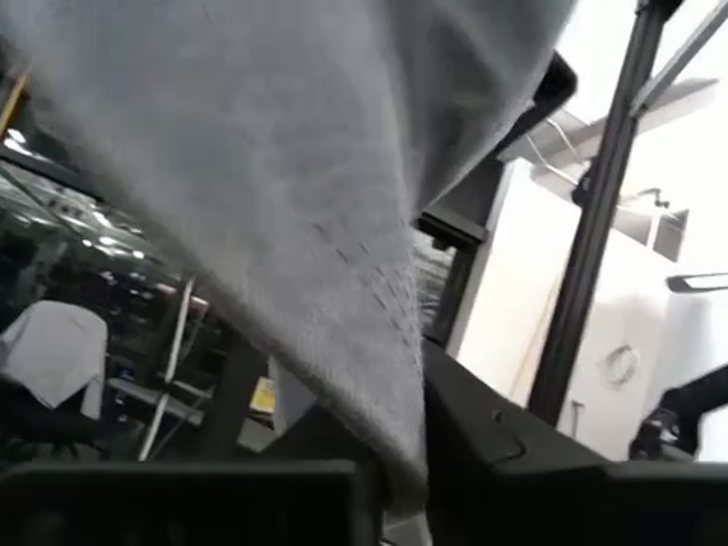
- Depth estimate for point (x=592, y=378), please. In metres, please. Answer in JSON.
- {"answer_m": 3.202}
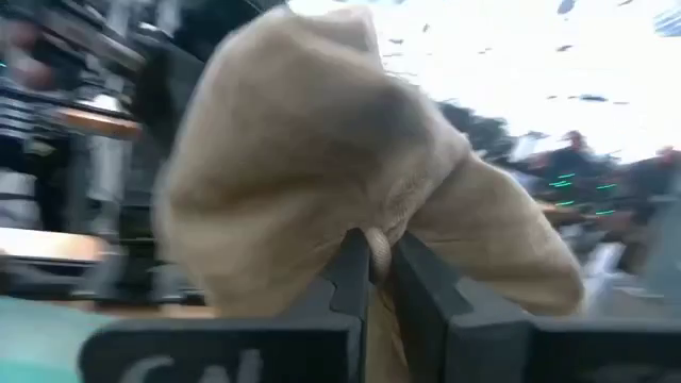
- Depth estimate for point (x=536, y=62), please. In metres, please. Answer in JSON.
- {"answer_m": 3.399}
